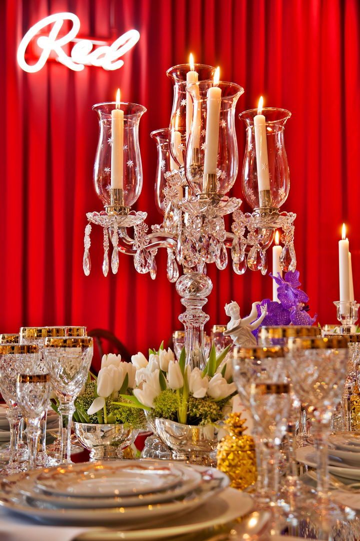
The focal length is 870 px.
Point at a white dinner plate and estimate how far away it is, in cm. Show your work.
Position in the image: (114, 501)
Edges: (21, 493), (209, 485)
Apparent size = sqrt((209 - 21)**2 + (493 - 485)**2) = 188 px
True size ~ 23.0 cm
Distance from the camera = focal length * true size / apparent size = 870 * 23.0 / 188 = 106.4 cm
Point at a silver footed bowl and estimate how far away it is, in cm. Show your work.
Position in the image: (188, 440)
Edges: (155, 426), (214, 450)
Apparent size = sqrt((214 - 155)**2 + (450 - 426)**2) = 64 px
True size ~ 10.3 cm
Distance from the camera = focal length * true size / apparent size = 870 * 10.3 / 64 = 140.0 cm
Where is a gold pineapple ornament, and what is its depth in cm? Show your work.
Position in the image: (237, 454)
Edges: (232, 413), (242, 489)
Apparent size = sqrt((242 - 232)**2 + (489 - 413)**2) = 77 px
True size ~ 11.0 cm
Distance from the camera = focal length * true size / apparent size = 870 * 11.0 / 77 = 124.3 cm
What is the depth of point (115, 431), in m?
1.50
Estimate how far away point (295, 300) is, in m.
1.57
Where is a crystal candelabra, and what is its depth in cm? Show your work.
Position in the image: (193, 194)
Edges: (187, 360), (202, 64)
Apparent size = sqrt((202 - 187)**2 + (360 - 64)**2) = 296 px
True size ~ 59.6 cm
Distance from the camera = focal length * true size / apparent size = 870 * 59.6 / 296 = 175.2 cm
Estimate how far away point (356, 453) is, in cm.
132.0
